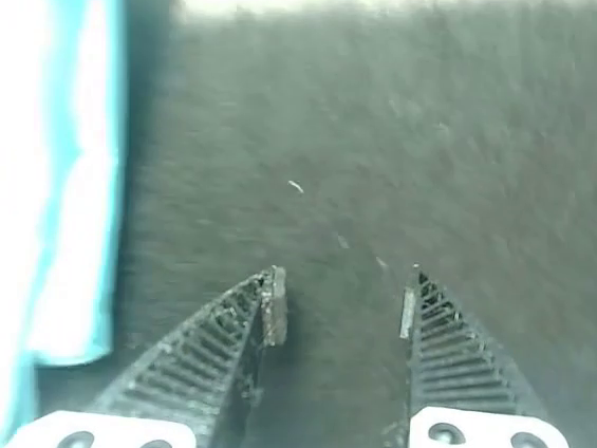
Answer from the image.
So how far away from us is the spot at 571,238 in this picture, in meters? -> ~0.145 meters.
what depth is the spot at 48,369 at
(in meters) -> ~0.133 meters.
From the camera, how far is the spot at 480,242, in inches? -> ~5.6 inches.
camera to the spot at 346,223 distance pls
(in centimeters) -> ~14.0 centimeters.
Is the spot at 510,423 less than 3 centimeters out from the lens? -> No.
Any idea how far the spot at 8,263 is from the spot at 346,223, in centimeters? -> ~9.1 centimeters.
